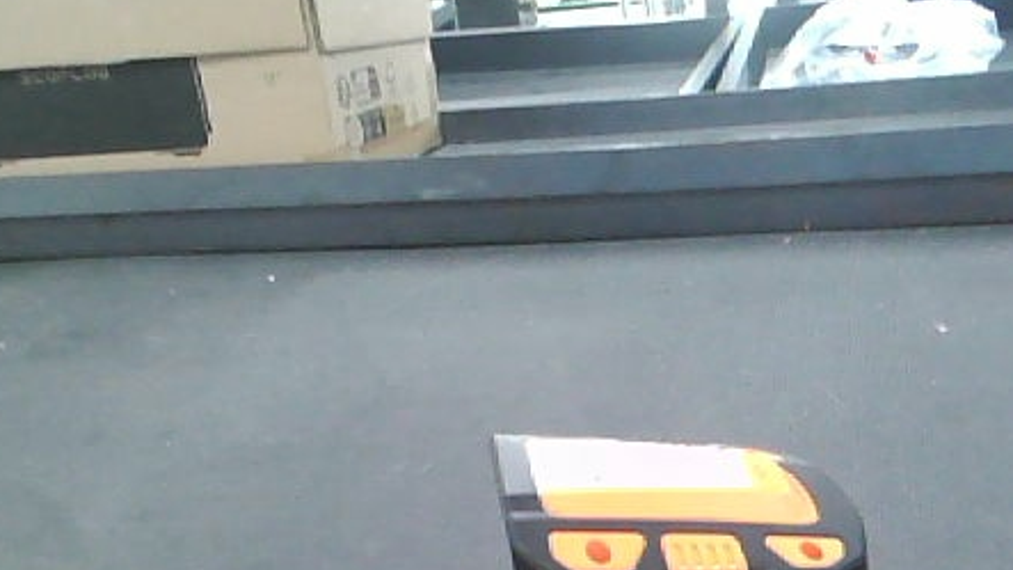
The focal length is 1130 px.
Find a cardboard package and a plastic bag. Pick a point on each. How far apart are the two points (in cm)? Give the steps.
Cardboard package: at (97, 33), depth ≈ 96.1 cm
Plastic bag: at (863, 35), depth ≈ 156.8 cm
Difference across the image ≈ 78.7 cm
Depth difference = 156.8 - 96.1 = 60.7 cm
Distance = sqrt(difference across the image^2 + depth difference^2) = sqrt(78.7^2 + 60.7^2) = 99.4 cm
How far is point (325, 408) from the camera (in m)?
0.74
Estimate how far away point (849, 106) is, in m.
1.09
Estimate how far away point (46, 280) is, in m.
1.02
